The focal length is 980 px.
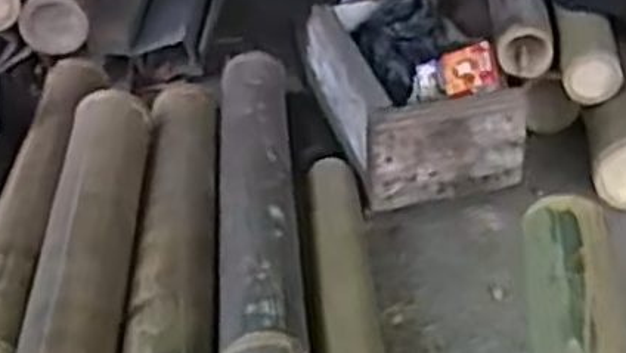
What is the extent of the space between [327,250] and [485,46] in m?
0.281

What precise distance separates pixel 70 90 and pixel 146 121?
149mm

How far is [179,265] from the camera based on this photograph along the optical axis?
89.7cm

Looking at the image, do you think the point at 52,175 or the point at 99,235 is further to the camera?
the point at 52,175

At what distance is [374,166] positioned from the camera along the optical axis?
101.7 centimetres

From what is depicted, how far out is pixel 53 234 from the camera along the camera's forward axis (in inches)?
35.63

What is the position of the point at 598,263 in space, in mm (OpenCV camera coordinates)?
(174, 53, 604)

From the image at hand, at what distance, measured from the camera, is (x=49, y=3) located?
1.284 metres

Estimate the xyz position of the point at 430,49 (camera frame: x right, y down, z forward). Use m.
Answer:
(0.137, -0.149, 1.147)

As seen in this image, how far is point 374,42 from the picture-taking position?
1.149 m

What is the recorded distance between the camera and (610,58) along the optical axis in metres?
1.104

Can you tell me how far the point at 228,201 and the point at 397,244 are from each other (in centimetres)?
19.1

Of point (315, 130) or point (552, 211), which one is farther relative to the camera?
point (315, 130)

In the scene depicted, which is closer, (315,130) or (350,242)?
(350,242)

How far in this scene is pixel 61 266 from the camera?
84.7 cm

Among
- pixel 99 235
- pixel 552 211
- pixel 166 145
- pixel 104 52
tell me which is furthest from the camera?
pixel 104 52

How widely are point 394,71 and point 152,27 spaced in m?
0.439

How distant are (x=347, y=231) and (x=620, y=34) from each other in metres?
0.439

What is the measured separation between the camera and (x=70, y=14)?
131.1cm

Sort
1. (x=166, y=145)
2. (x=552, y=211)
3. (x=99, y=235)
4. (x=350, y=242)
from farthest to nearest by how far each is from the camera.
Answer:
(x=166, y=145), (x=350, y=242), (x=99, y=235), (x=552, y=211)

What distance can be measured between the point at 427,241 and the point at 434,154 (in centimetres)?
9.4

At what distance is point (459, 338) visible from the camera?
911 mm

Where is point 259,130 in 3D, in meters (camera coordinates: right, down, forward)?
(-0.059, -0.050, 1.064)
